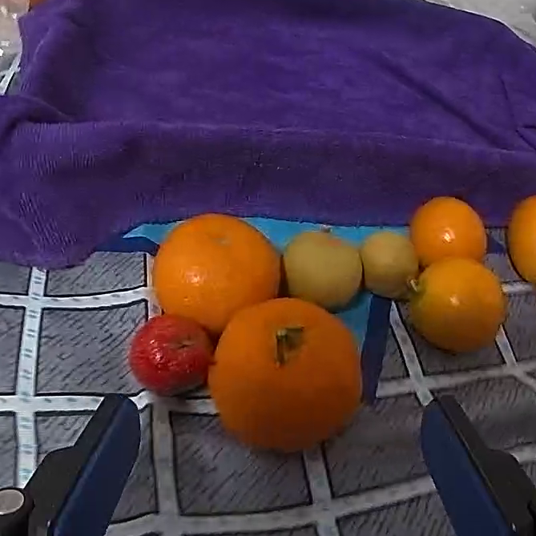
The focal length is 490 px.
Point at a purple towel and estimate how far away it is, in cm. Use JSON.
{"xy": [166, 96], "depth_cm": 23.4}
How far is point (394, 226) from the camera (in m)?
0.20
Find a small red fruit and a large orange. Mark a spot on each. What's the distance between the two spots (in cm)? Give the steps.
Small red fruit: at (170, 353), depth ≈ 13.1 cm
Large orange: at (286, 360), depth ≈ 11.9 cm
Offset across the image ≈ 3.1 cm
Depth offset = 13.1 − 11.9 = 1.2 cm
Distance = √(offset across the image² + depth offset²) = √(3.1² + 1.2²) = 3.3 cm
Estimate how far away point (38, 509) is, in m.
0.07
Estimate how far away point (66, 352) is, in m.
0.14
